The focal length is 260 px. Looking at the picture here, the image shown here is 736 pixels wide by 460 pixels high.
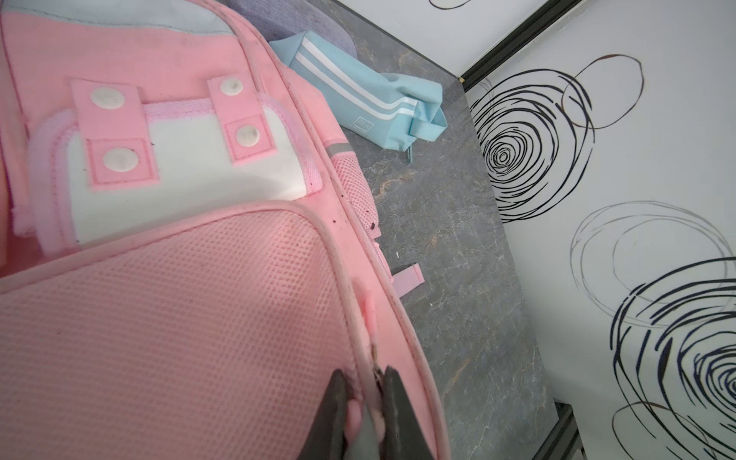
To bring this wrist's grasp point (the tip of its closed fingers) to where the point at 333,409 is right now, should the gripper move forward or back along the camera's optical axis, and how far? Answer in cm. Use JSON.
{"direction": "back", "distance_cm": 2.7}

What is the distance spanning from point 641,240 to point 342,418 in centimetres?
61.3

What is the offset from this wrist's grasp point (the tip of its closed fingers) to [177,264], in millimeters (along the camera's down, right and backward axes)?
(-40, -72, -6)

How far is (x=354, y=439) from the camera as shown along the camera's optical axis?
6.3cm

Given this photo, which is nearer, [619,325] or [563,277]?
[619,325]

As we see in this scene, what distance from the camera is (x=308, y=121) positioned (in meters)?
0.169

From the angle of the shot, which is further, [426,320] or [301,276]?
[426,320]

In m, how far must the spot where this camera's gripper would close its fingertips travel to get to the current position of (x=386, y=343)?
0.032

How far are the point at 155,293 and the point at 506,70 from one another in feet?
2.517

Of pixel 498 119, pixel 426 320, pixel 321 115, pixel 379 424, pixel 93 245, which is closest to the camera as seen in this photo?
pixel 379 424

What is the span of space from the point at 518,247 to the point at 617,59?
36.3 centimetres

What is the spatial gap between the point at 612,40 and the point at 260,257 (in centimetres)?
70.3

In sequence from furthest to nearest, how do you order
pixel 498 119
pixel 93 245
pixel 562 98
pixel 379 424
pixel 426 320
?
pixel 498 119, pixel 562 98, pixel 426 320, pixel 93 245, pixel 379 424

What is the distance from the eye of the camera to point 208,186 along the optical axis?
129mm

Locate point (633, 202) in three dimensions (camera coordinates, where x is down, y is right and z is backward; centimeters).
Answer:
(-5.2, 47.0, -45.0)

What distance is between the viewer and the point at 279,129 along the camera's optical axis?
0.511 ft

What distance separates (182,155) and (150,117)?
0.025 metres

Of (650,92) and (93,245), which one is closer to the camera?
(93,245)

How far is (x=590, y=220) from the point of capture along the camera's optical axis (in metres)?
0.494

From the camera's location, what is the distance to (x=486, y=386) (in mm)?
382

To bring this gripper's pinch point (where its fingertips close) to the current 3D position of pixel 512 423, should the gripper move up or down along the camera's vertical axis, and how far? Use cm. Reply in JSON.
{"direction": "down", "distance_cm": 22.2}

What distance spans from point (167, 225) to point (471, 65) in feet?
2.429

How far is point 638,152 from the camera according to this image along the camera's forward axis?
0.444 metres

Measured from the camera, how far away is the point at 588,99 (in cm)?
49.6

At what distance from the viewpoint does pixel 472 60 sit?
2.043ft

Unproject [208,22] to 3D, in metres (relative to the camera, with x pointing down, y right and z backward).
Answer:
(-0.138, -0.109, -0.178)

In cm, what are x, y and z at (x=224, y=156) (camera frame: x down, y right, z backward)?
(-3.9, -7.6, -13.7)
